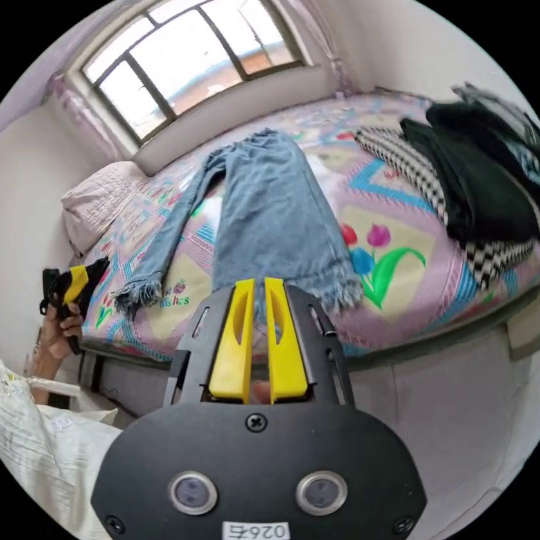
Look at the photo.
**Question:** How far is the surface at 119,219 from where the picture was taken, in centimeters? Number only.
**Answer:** 112.0

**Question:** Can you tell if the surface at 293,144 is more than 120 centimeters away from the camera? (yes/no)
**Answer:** No

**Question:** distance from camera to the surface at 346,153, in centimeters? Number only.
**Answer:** 44.0

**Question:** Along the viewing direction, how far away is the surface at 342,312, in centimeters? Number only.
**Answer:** 22.0

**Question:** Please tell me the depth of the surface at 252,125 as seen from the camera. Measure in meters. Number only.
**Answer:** 1.189

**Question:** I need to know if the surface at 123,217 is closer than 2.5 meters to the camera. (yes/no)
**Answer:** Yes

